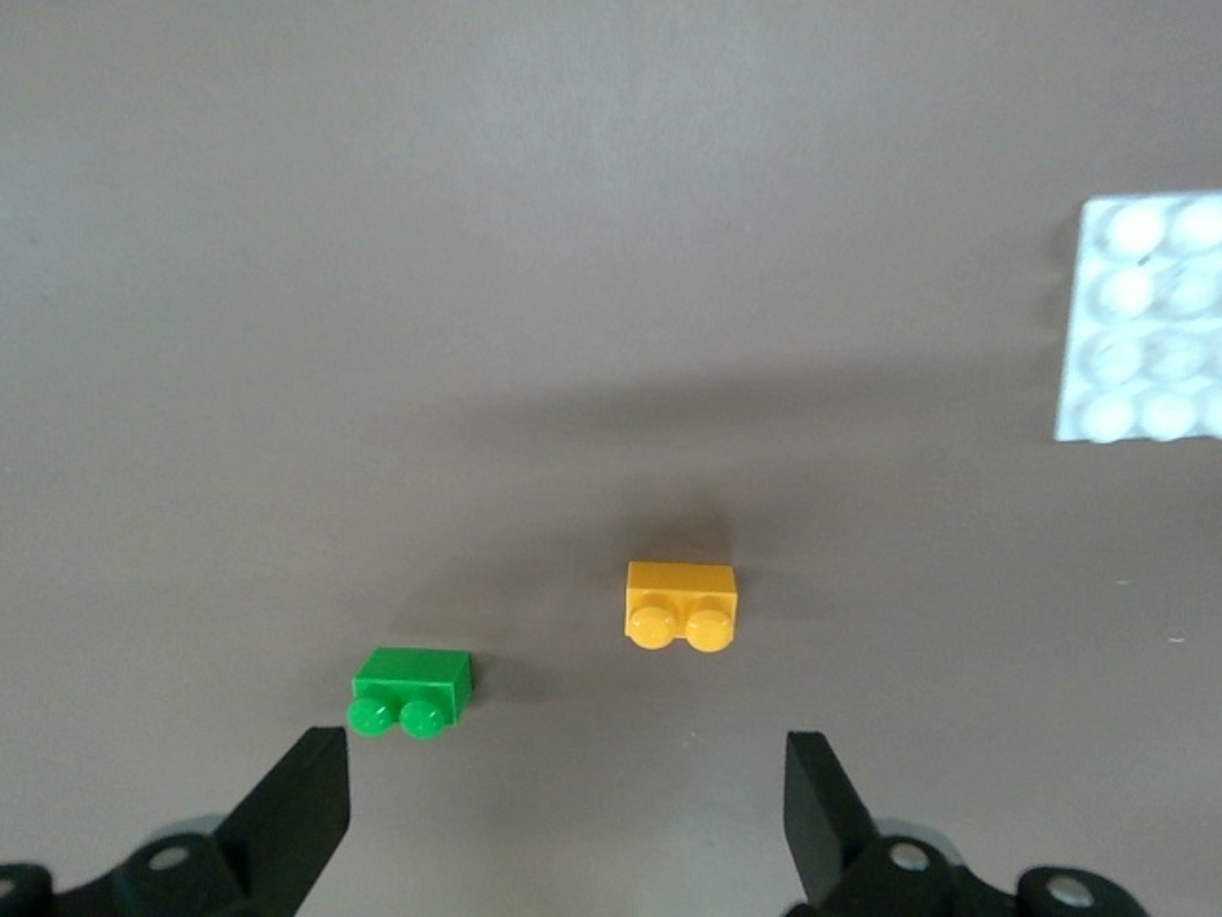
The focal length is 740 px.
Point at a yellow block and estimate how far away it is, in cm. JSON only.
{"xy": [680, 602], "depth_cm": 41.8}
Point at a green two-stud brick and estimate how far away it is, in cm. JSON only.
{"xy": [413, 690], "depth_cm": 44.1}
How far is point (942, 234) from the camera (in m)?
0.385
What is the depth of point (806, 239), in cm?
38.9
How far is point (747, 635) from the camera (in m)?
0.460
